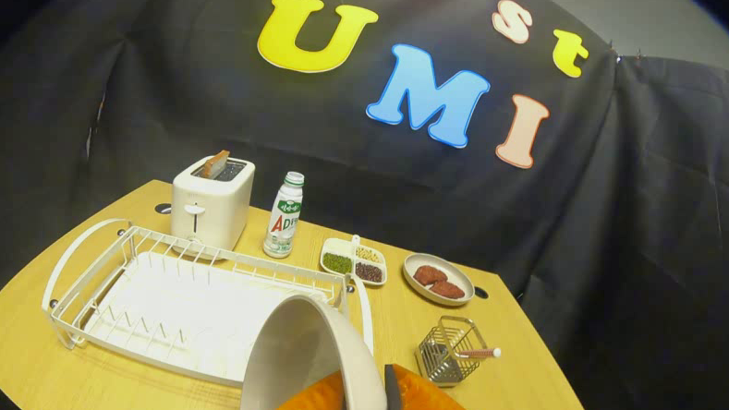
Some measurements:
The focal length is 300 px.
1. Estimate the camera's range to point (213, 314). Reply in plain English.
376 millimeters or so.
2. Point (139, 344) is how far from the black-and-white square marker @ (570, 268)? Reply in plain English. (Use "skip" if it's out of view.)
skip
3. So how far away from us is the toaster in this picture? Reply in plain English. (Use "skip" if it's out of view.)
About 449 millimeters from the camera.
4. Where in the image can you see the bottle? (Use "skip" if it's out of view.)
(284, 215)
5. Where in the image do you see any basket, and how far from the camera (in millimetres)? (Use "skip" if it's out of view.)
(449, 351), 374 millimeters
